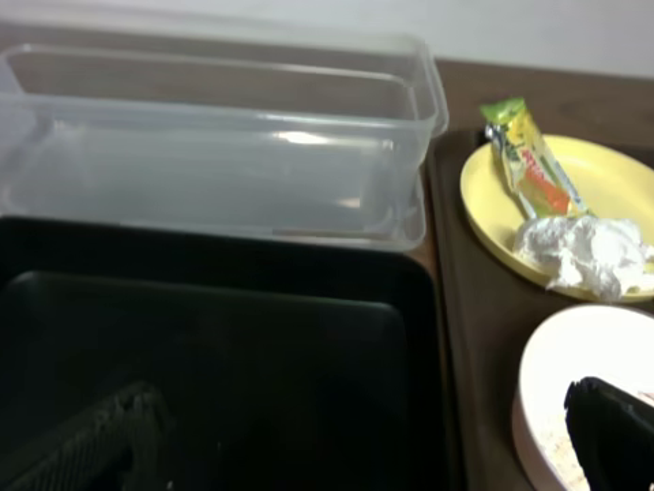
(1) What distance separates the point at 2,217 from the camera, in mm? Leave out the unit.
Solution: 278
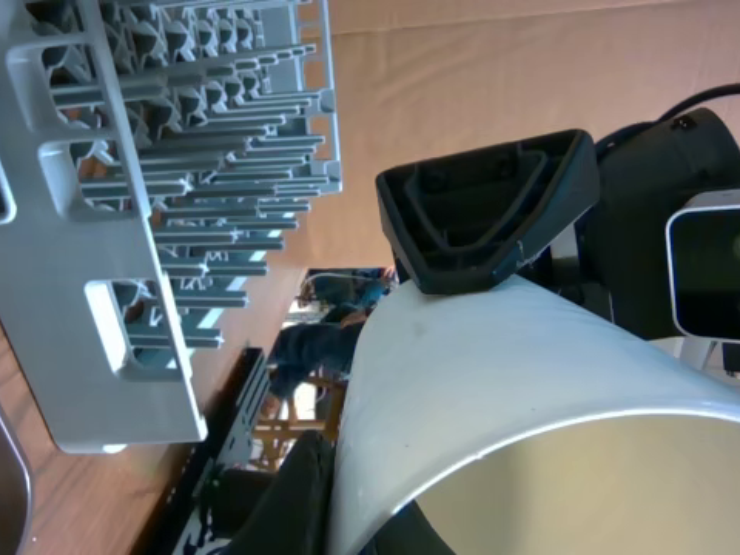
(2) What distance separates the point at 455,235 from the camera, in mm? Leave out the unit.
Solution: 150
